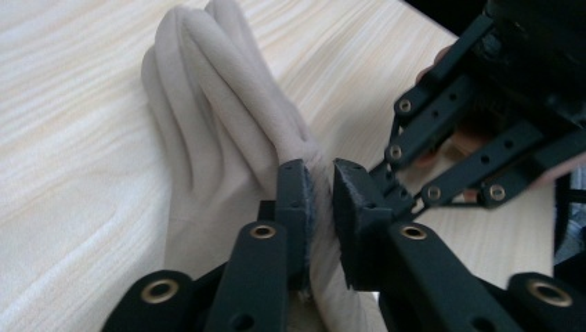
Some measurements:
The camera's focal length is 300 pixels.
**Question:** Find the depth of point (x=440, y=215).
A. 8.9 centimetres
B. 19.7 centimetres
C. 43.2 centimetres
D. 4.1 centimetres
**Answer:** B

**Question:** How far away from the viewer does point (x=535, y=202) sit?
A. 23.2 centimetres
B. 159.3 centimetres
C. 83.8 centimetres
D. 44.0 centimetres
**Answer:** A

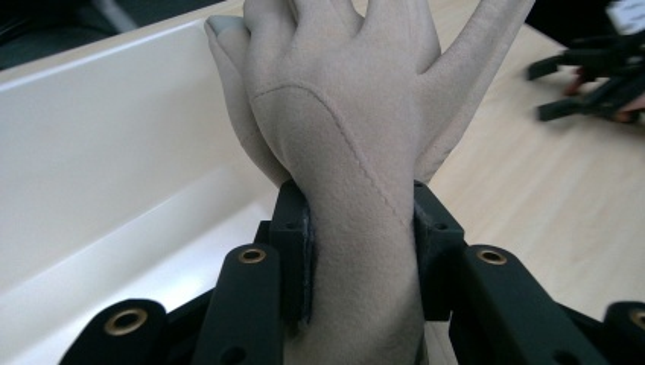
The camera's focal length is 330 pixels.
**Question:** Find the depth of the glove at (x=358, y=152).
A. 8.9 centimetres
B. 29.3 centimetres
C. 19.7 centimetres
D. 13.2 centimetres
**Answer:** A

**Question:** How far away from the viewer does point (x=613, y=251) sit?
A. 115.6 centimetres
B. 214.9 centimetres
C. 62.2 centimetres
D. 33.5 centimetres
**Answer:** D

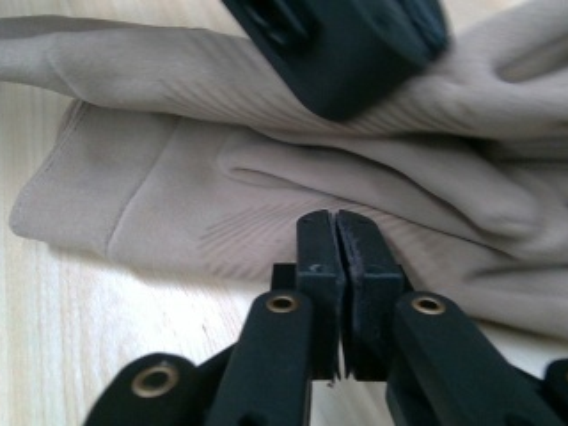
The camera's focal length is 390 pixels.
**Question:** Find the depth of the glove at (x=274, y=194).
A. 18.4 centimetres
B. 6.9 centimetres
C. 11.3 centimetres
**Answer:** C

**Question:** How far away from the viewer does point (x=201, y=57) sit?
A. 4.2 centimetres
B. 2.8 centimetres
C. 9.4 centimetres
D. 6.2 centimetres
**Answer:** C

